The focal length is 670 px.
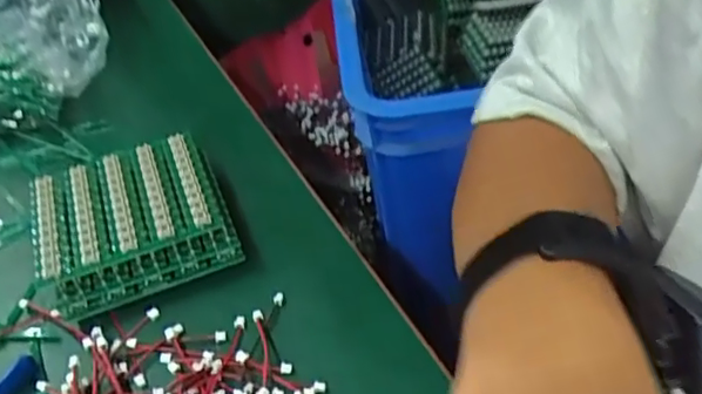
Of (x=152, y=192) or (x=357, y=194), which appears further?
(x=357, y=194)

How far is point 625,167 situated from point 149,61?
0.330 meters

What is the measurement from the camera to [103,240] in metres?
0.320

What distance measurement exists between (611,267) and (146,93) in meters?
0.341

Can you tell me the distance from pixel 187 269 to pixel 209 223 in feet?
0.081

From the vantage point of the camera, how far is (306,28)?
1.529 metres

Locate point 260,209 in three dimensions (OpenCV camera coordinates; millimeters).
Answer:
(-49, 7, 357)

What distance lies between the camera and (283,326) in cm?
31.0

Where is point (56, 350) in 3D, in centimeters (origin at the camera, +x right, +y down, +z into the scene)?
(-13.9, 7.2, 31.6)

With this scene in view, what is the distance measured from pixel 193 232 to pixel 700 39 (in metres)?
0.230

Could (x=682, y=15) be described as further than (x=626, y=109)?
No

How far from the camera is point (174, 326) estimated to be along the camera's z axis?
307mm

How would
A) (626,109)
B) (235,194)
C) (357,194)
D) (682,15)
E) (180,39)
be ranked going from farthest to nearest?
(357,194)
(180,39)
(235,194)
(626,109)
(682,15)

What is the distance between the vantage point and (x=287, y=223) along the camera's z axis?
348 mm

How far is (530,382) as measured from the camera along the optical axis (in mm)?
182

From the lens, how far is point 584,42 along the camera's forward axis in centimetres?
28.8

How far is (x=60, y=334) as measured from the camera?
1.045 ft

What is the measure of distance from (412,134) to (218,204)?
0.658ft

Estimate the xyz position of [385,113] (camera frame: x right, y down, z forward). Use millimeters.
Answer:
(25, -60, 479)

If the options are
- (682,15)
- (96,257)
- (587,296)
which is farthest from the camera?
(96,257)

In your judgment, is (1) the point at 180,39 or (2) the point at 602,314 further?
(1) the point at 180,39

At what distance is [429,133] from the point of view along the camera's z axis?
1.627 feet

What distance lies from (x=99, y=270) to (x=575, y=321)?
21.9 cm
